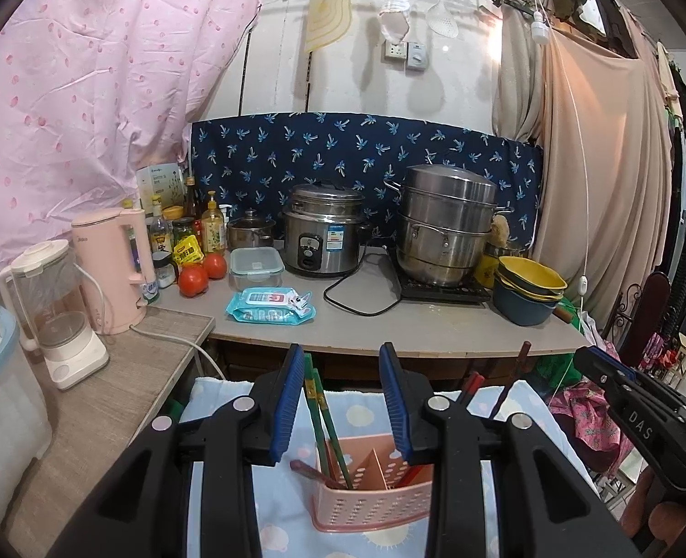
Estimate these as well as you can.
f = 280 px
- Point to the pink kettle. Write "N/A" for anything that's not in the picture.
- (111, 264)
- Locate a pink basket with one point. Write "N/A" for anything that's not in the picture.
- (376, 497)
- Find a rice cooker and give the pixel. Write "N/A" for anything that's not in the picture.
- (324, 245)
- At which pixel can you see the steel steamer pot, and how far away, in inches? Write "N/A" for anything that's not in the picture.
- (447, 232), 27 in
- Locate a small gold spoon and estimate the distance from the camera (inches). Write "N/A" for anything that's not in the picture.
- N/A
